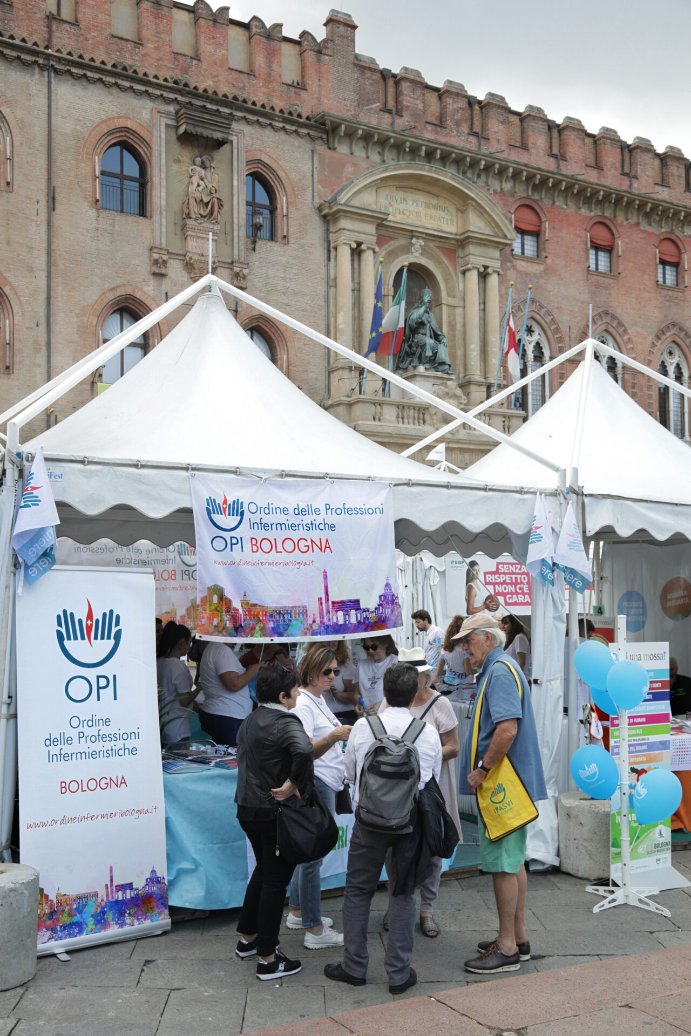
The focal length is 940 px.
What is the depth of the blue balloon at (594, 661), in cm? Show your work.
Endpoints: (594, 640), (594, 687)
Physical size: about 31.8 cm
Size in pixels = 687 - 640 = 47 px
Distance = focal length * physical size / size in pixels = 940 * 31.8 / 47 = 636.0 cm
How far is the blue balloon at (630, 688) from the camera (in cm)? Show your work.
Endpoints: (627, 659), (627, 709)
Physical size: about 32.9 cm
Size in pixels = 709 - 659 = 50 px
Distance = focal length * physical size / size in pixels = 940 * 32.9 / 50 = 618.5 cm
